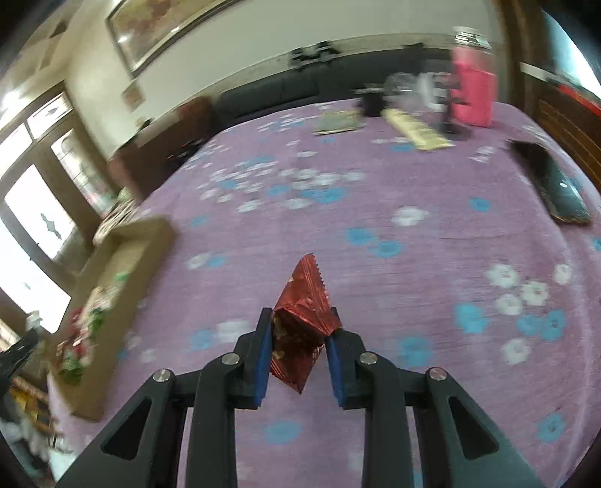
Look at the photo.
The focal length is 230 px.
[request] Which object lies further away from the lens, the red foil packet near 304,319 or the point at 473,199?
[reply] The point at 473,199.
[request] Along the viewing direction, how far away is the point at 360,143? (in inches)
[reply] 12.3 in.
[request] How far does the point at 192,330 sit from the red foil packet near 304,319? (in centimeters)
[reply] 13.8 cm.
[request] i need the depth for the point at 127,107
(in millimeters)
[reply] 1618 mm.
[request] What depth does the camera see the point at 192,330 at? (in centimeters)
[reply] 18.8 cm.
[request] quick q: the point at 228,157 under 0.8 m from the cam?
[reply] Yes.
